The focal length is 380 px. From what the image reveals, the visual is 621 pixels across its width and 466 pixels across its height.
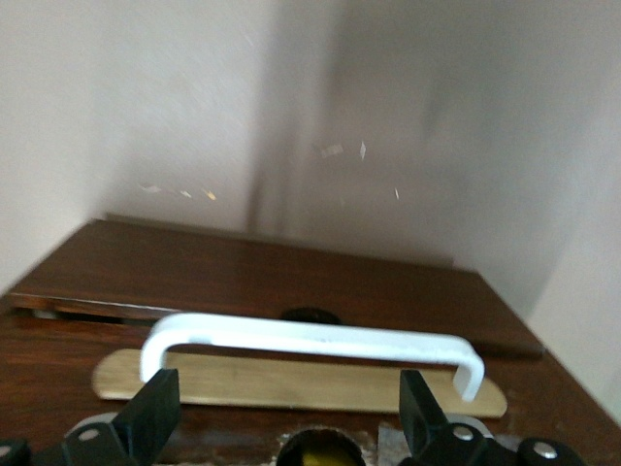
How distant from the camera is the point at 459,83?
278 millimetres

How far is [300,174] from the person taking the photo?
0.967 ft

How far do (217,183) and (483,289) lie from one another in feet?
0.752

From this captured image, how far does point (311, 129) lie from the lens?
28.1 centimetres

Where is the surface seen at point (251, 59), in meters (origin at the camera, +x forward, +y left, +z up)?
(0.256, 0.042, 0.122)

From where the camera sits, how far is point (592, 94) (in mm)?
293

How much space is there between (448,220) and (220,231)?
0.639 ft

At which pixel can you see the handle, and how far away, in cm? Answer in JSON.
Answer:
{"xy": [311, 340], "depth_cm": 16.9}

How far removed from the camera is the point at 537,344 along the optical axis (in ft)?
0.802

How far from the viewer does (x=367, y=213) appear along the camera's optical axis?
0.315 metres

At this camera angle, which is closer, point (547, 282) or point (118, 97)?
point (118, 97)

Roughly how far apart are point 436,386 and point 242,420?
0.342 feet

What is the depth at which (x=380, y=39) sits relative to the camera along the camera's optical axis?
0.260 meters

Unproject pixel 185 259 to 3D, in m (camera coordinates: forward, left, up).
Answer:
(0.257, 0.087, -0.015)

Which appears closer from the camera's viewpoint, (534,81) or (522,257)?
(534,81)

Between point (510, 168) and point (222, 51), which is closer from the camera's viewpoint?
point (222, 51)

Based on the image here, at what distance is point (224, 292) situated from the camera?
229mm

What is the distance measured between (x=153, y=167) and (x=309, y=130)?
11.9 cm
